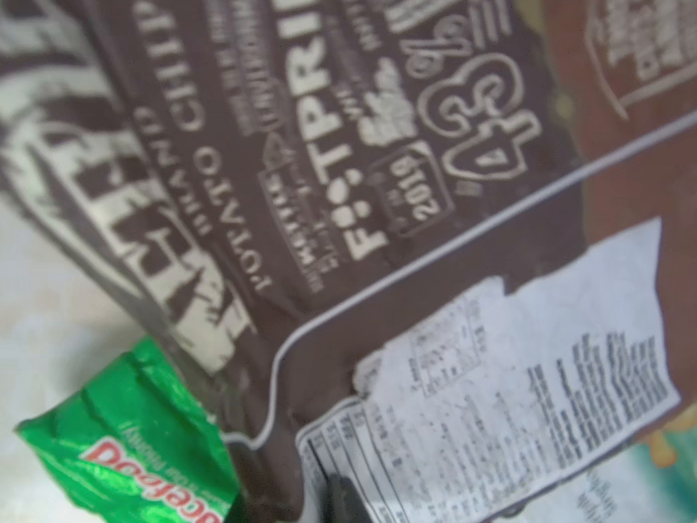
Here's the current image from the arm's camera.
* **camera range to the brown chip bag @ [345, 181]:** 8 cm
* **the spot at pixel [354, 439] observed depth:** 9 cm
* **camera distance difference the spot at pixel [680, 108] vs the spot at pixel [64, 365]:** 2 cm
* **point-to-point distance the spot at pixel [436, 98]–the brown chip bag @ [345, 181]:** 3 cm
* **distance from camera to the spot at pixel [436, 98]:** 9 cm
* **depth at the spot at pixel [311, 132]:** 8 cm
* **camera depth of the spot at pixel [421, 49]:** 8 cm
* **the spot at pixel [479, 171] depth:** 9 cm
